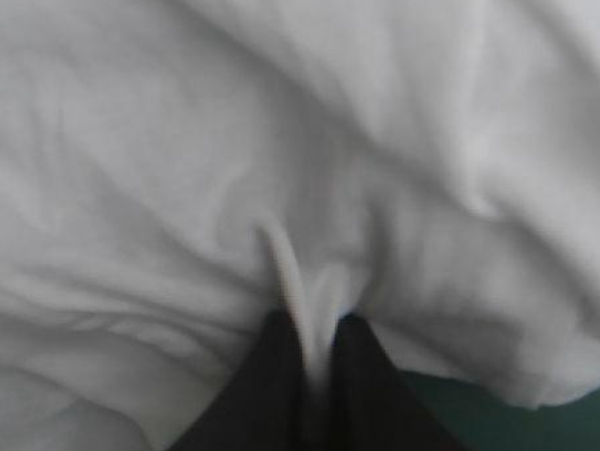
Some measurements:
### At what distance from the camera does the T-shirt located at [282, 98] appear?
10.3 cm

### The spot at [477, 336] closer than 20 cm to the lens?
yes

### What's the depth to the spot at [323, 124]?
10.3 cm

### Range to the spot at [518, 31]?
9.3 cm

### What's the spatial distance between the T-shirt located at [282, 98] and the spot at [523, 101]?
3.7 cm

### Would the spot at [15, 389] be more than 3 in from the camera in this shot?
yes

